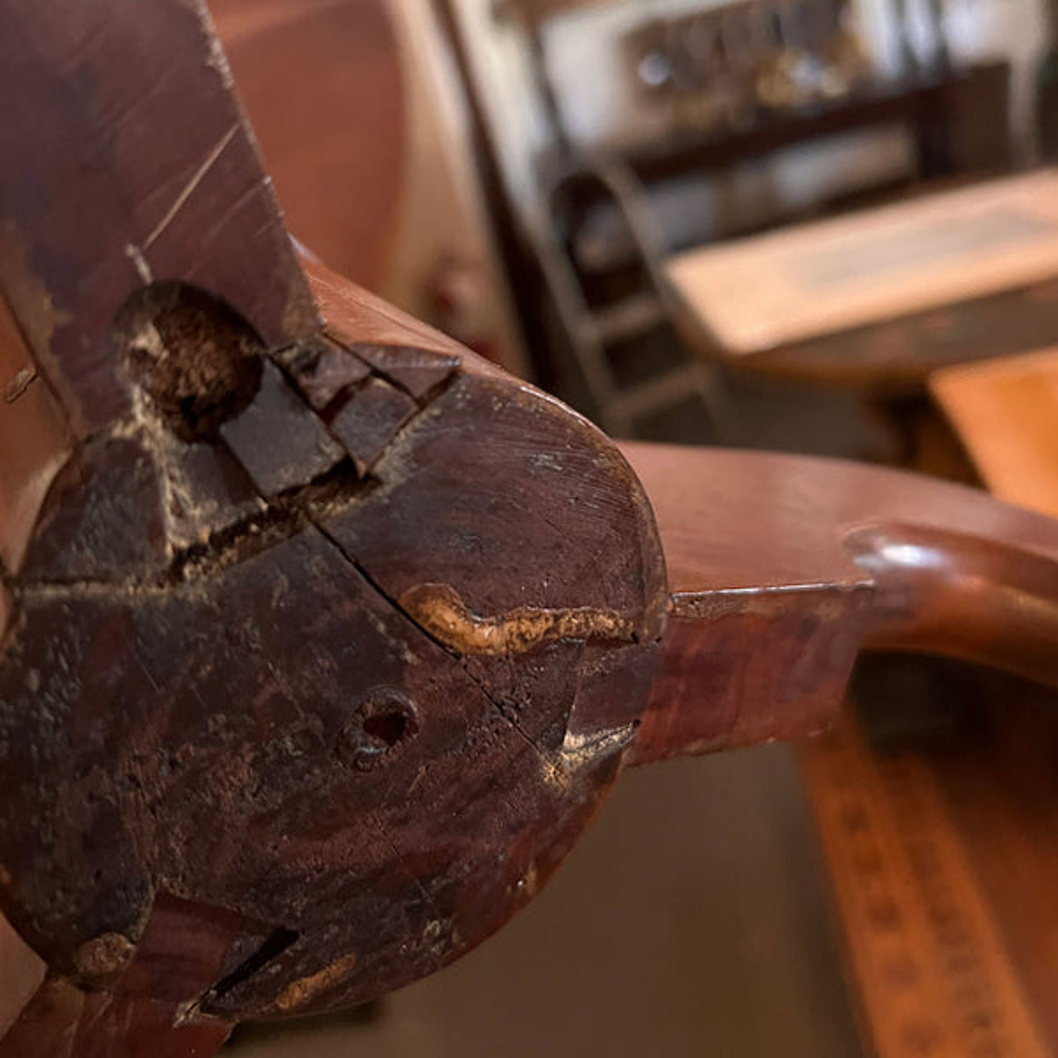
Prompt: Width across the drilled hole @ 189,357, please. A rough figure will do. Reply in plain English.
Response: Edge to edge, the drilled hole @ 189,357 spans 2 centimeters.

Prompt: Does the screw hole @ 378,729 measure less than 2 centimeters from side to side?
Response: yes

Prompt: what length is the screw hole @ 378,729
A rough figure will do. Reply in plain English.
Response: The estimated length of the screw hole @ 378,729 is 1 centimeter.

